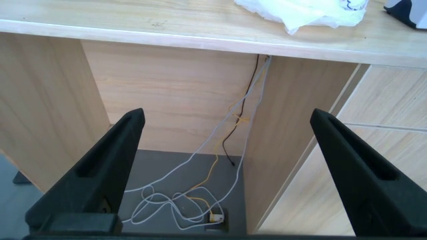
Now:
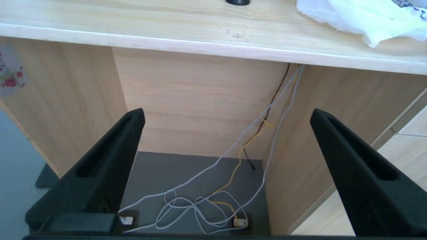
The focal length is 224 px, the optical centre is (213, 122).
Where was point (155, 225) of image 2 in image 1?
[131, 220]
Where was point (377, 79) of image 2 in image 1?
[322, 70]
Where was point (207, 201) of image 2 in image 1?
[184, 197]
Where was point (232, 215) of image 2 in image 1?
[207, 210]
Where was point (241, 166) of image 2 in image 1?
[219, 162]
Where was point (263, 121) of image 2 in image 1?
[239, 117]
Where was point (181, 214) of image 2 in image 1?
[157, 209]
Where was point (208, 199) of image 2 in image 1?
[185, 194]
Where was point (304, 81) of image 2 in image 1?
[271, 75]
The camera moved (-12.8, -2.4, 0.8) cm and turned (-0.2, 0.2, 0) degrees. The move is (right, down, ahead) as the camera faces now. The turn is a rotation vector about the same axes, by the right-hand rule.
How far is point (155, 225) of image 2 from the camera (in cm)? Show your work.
Match in image 1: (131, 220)
Lens distortion: small
Corrected for the turn = (131, 220) rotated by (0.2, -0.2, 0) degrees = (130, 219)
Disparity in x = 130 - 155 = -25 px
Pixels from centre = 130 - 213 = -83 px
Depth = (focal length * move right - pixels from centre * move ahead) / disparity = (224 * (-12.8) - (-83) * 0.8) / (-25) = (-2867.2 - (-66.4)) / (-25) = -2800.8 / (-25) = 112.0 cm
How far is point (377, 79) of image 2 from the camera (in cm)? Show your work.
Match in image 1: (322, 70)
Lens distortion: small
Corrected for the turn = (322, 70) rotated by (0.2, -0.2, 0) degrees = (321, 69)
Disparity in x = 321 - 377 = -56 px
Pixels from centre = 321 - 213 = 108 px
Depth = (focal length * move right - pixels from centre * move ahead) / disparity = (224 * (-12.8) - 108 * 0.8) / (-56) = (-2867.2 - 86.4) / (-56) = -2953.6 / (-56) = 52.7 cm
